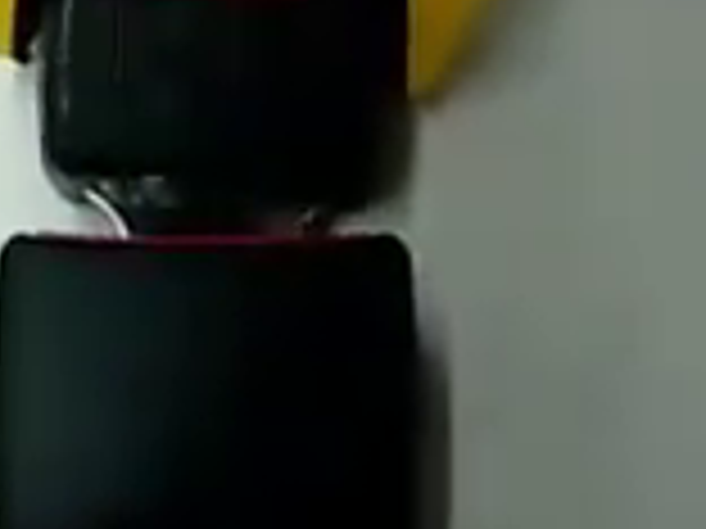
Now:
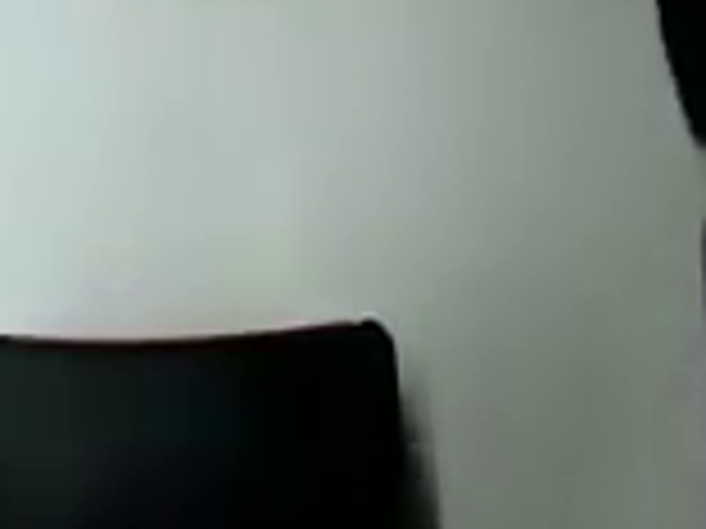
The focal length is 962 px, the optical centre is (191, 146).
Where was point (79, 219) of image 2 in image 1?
out of view
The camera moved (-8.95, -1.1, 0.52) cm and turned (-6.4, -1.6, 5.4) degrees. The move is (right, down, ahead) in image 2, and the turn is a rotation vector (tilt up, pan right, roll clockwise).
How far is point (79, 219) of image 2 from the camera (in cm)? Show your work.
Same point in image 1: out of view, so can't triangulate
Depth ≈ 14.7 cm
